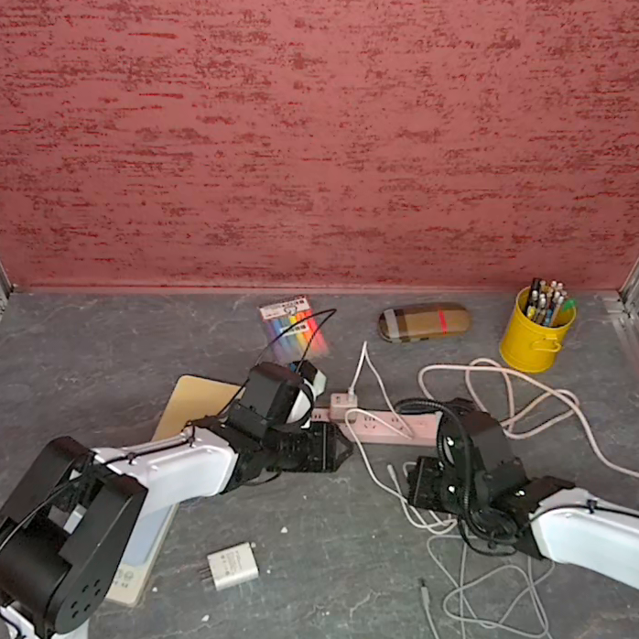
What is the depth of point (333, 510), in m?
0.961
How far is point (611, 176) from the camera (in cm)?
107.5
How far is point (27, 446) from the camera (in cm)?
102.7
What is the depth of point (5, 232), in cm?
117.0
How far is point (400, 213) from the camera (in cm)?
112.7
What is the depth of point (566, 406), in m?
1.057
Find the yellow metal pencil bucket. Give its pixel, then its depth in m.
(528, 345), 1.070 m
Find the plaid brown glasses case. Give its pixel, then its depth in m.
(395, 324), 1.144 m
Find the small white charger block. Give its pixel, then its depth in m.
(233, 565), 0.882 m
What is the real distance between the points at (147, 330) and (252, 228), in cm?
25.9
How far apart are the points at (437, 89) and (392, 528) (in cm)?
63.2
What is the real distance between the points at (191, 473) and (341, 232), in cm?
64.6
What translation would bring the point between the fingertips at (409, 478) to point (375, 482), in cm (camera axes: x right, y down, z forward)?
-4.1, 1.6, 5.0
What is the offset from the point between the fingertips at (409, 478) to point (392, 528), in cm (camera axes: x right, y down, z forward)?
-2.3, 7.4, 1.1
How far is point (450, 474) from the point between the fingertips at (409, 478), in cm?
12.6
